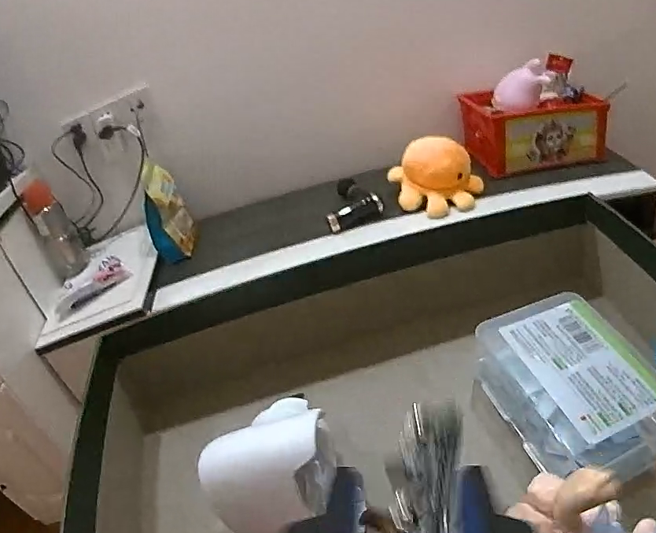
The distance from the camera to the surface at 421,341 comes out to 0.250 m.
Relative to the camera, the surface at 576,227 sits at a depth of 0.243 m.
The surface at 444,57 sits 1.128 m from the camera.
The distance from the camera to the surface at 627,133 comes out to 1.271 m.
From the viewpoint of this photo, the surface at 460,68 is 1.144 m away.
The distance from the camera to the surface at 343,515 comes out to 0.091 m.
